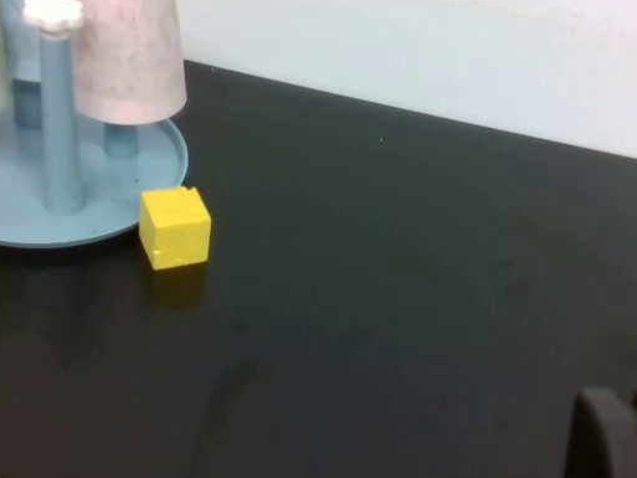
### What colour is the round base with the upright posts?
Light blue

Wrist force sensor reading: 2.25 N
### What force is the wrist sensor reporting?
The wrist sensor is reporting a force of 2.25 N.

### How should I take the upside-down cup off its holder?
Lift it straight up, gently

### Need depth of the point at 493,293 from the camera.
47.0 cm

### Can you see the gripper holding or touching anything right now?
No, it isn't visibly holding or touching anything.

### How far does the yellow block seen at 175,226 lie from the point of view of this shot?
41.9 cm

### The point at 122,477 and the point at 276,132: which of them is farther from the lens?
the point at 276,132

